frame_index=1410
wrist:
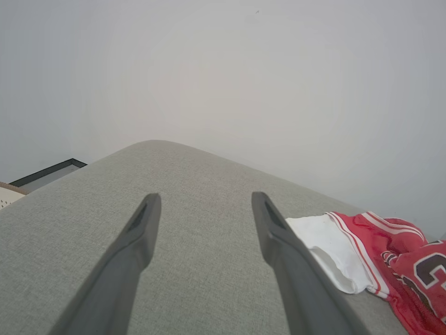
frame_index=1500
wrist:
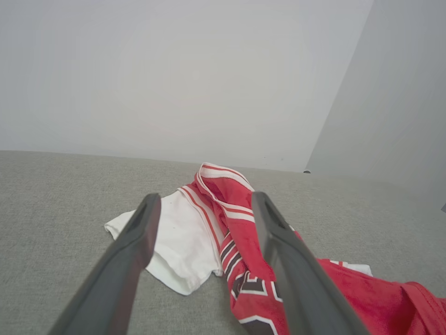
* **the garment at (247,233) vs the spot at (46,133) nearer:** garment at (247,233)
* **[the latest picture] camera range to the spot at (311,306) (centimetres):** 5.9
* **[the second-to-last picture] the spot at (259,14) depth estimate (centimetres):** 53.7
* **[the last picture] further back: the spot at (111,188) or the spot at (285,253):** spot at (111,188)
